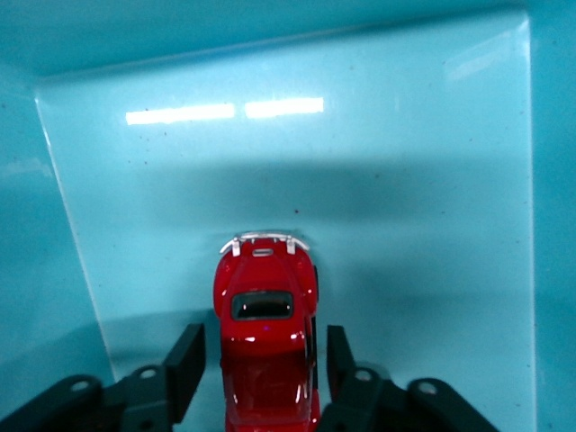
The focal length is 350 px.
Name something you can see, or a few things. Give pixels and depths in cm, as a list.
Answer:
- red beetle toy [264, 293]: 13.8 cm
- blue box [269, 152]: 15.8 cm

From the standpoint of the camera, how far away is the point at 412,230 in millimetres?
166

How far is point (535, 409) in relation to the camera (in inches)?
7.29

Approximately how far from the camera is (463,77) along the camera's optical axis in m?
0.153

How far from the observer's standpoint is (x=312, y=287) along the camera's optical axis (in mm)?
150

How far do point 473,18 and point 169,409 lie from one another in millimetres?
183

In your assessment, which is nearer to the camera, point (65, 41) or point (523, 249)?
point (65, 41)

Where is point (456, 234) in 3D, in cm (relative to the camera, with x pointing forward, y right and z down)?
(16.7, 8.0, 0.8)

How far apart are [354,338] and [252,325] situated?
0.066 meters

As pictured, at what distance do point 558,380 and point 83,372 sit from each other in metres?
0.225

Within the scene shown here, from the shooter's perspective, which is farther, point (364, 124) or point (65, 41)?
point (364, 124)

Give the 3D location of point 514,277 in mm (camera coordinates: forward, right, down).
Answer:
(172, 112, 30)

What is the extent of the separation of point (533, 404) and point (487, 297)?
69mm

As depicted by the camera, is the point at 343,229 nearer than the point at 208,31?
No

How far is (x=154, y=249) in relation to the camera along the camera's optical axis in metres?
0.166

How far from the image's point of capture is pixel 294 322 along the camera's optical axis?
136 mm

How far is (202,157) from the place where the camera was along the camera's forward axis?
0.158 m

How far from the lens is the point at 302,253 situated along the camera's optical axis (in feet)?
0.516
